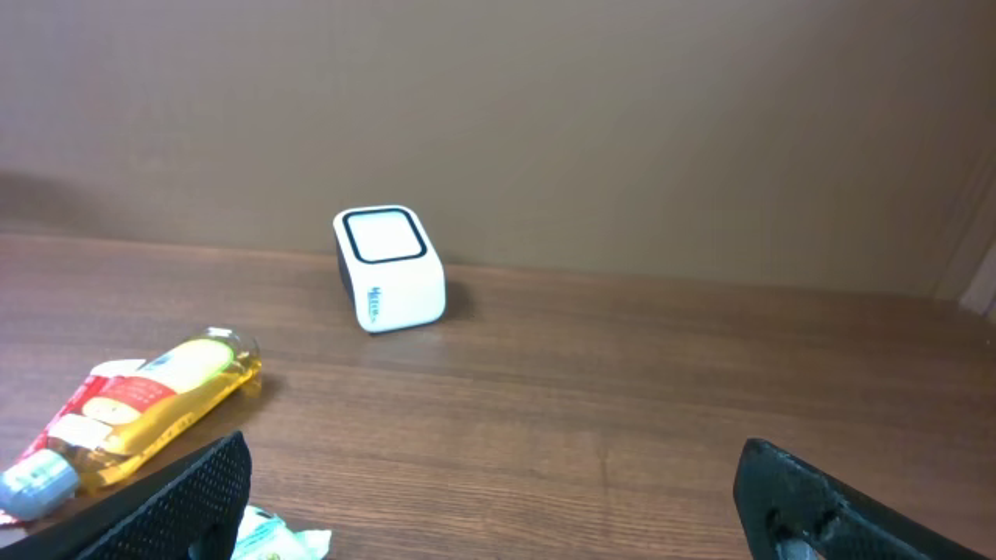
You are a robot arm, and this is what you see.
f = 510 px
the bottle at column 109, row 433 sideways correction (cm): left: 23.0
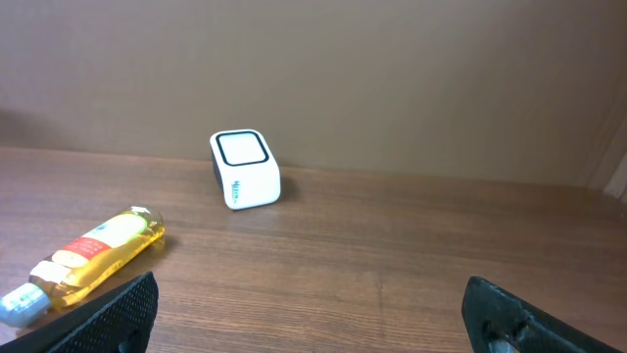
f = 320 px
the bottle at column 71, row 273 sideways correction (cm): left: 22.9
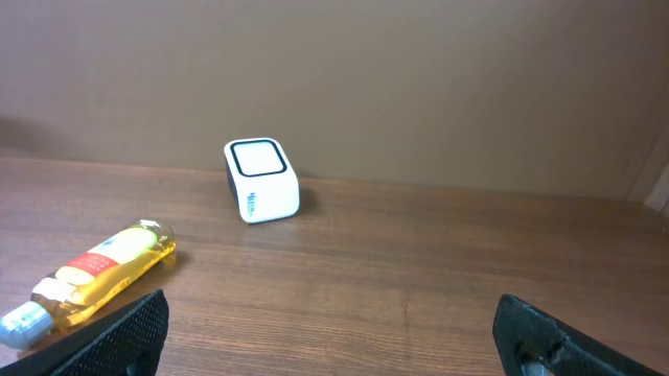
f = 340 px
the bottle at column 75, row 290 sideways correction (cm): left: 22.9
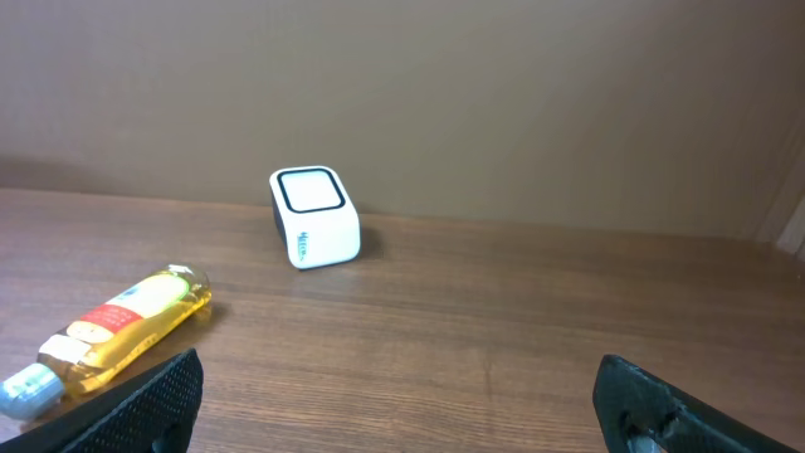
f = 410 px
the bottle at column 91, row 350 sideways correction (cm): left: 22.9
